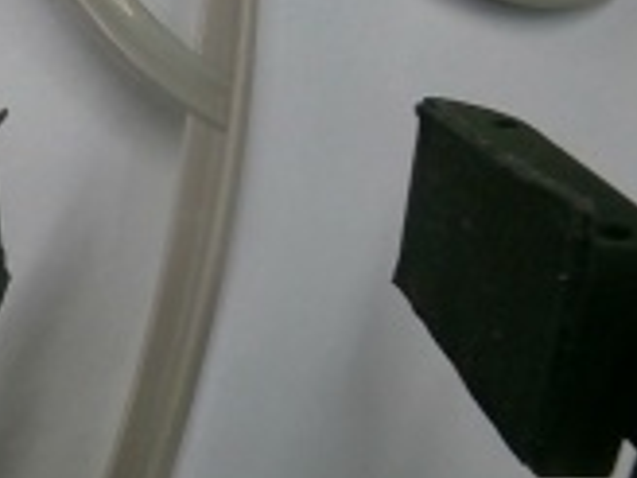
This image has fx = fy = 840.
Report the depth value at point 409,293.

12.0cm.

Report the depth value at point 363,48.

15.9cm.

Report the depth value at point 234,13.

15.1cm.

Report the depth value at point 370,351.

14.3cm.

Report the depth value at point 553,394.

9.0cm.

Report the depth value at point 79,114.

13.7cm.

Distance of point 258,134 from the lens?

14.7cm.

